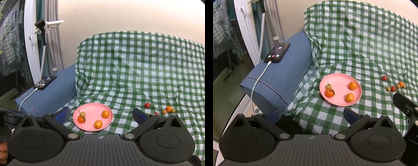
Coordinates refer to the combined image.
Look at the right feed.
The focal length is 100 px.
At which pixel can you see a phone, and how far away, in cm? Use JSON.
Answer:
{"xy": [277, 52], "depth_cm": 37.2}

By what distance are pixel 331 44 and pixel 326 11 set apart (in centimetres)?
27.3

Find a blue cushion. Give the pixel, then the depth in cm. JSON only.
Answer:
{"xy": [279, 75], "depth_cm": 31.7}

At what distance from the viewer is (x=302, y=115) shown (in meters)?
0.347

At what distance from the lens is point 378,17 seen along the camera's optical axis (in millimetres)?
450

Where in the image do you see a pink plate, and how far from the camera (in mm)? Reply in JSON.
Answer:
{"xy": [339, 79], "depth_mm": 471}

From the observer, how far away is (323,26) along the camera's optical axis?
0.594 meters

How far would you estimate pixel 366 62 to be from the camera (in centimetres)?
55.7

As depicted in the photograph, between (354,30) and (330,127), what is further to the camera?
(354,30)

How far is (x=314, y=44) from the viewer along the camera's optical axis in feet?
1.768

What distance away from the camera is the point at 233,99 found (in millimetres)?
822

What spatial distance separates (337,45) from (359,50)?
0.165 metres

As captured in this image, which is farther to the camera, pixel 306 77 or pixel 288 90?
pixel 306 77

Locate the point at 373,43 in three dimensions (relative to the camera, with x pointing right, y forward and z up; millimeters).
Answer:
(455, 553, 316)

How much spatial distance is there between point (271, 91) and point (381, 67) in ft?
2.195

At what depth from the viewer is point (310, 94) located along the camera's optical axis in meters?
0.406

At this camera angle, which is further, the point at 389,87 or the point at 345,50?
the point at 345,50

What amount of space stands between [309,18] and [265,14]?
0.367 metres

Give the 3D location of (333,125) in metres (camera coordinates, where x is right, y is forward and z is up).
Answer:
(0.075, 0.323, -0.150)

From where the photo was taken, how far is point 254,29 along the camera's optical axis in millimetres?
746
